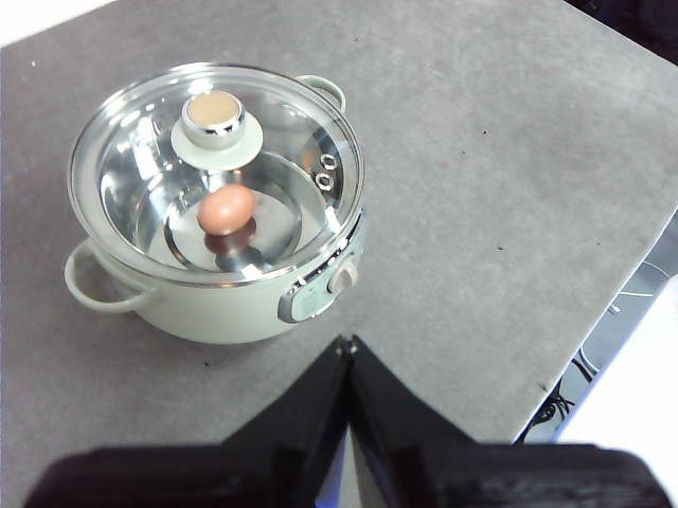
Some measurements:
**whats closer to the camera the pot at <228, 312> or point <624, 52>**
The pot at <228, 312>.

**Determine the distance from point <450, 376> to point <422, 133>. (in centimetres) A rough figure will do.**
About 33 centimeters.

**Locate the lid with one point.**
<138, 180>

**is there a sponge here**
No.

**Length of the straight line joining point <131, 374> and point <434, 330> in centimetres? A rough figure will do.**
About 30 centimeters.

